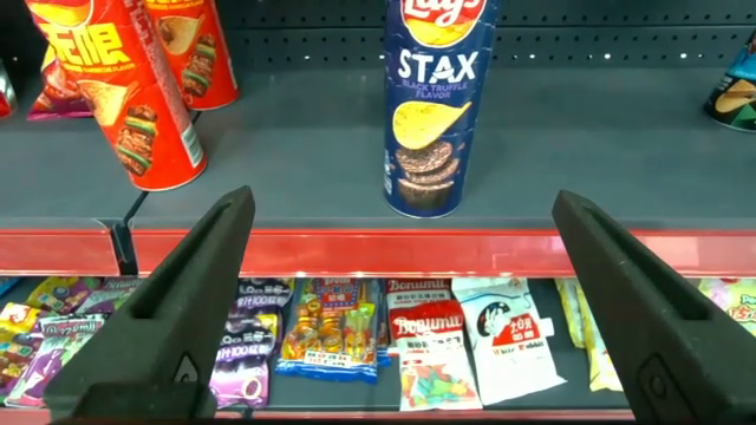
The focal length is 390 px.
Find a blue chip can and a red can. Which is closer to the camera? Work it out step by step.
Blue chip can: pixel (440, 30), depth ≈ 20.2 cm
Red can: pixel (98, 31), depth ≈ 24.9 cm
Comparison: 20.2 < 24.9
Closer: blue chip can
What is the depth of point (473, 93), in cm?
23.6
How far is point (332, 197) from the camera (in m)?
0.321
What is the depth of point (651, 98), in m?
0.447
